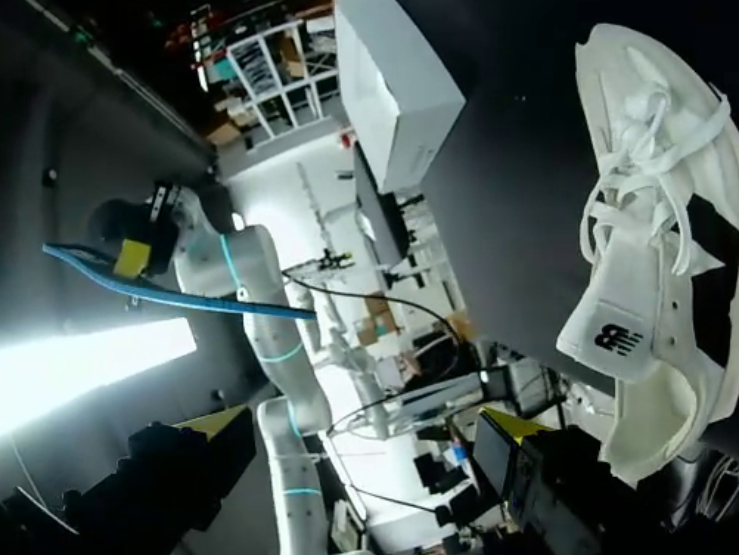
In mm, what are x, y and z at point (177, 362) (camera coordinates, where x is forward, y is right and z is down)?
(3064, -2250, 951)

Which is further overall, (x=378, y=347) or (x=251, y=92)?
(x=378, y=347)

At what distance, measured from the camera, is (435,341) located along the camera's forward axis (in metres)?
4.358

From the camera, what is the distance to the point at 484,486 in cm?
160.9

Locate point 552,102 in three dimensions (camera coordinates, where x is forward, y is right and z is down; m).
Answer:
(0.225, 0.172, -0.170)

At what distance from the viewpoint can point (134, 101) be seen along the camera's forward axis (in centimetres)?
248.5

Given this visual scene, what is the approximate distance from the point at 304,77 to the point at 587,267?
419.5cm

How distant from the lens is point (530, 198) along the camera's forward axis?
1.105ft

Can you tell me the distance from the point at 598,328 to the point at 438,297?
396.2cm

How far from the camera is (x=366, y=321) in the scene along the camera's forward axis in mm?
4528

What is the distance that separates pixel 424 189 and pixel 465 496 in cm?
291.0

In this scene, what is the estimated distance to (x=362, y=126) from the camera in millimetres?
645

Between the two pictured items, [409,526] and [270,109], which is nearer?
[270,109]

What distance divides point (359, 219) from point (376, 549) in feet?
20.060

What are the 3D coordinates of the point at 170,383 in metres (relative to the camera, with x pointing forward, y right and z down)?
(2.770, -2.184, 1.109)

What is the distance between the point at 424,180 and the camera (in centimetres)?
71.6

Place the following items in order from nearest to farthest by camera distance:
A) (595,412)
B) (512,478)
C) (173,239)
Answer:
(512,478) → (173,239) → (595,412)

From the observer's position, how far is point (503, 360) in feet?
5.963

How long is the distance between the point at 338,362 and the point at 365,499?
15.609 ft

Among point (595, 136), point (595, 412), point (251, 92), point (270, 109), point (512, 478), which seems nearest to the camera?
point (512, 478)

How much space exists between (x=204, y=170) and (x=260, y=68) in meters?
2.308

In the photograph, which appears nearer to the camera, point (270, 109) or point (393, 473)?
point (270, 109)

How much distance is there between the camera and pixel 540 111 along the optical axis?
248 mm
